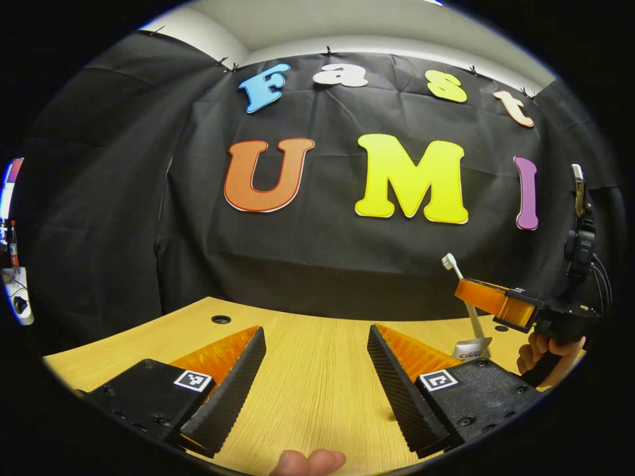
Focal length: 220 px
Depth estimate for the spot at pixel 371,234, please. Give it in inches. No need to be exact. -> Around 22 in
Which is the far one, the light wooden desktop at 316,396 or the spot at pixel 190,188? -> The spot at pixel 190,188
distance camera the spot at pixel 192,228
Give it in inches. No need to be exact. -> Around 23 in
What's the length of the vector from the spot at pixel 371,234 to the light wooden desktop at 316,396, in inches? No need to be exact. -> Around 18 in
Depth of the spot at pixel 485,321 from the viewer, in inches? No need to be exact. -> Around 18 in
